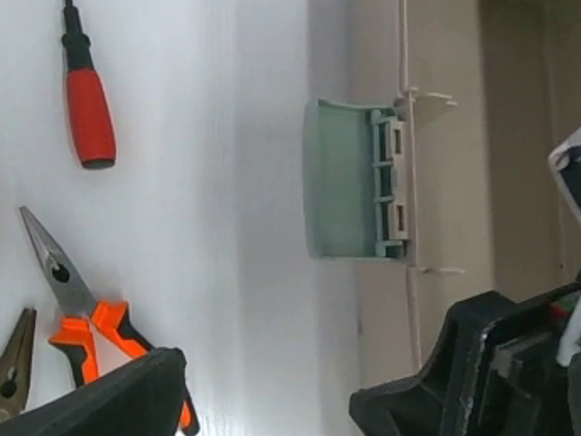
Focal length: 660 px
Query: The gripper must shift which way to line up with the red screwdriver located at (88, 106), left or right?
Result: Left.
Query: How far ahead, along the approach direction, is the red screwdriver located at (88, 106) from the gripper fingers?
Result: 23.7 centimetres.
